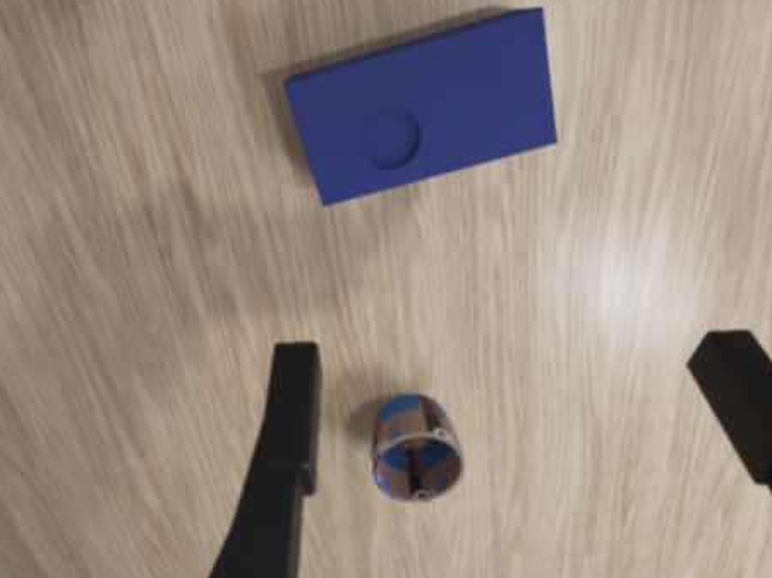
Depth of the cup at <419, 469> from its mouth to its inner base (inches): 1.4
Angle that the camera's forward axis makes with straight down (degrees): 28
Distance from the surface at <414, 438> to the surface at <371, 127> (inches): 7.9
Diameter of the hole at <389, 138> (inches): 1.0
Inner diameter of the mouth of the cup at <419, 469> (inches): 1.9
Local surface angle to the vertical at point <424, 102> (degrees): 90
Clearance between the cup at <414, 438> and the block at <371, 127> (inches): 5.2
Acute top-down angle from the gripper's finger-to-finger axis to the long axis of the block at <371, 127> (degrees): 13
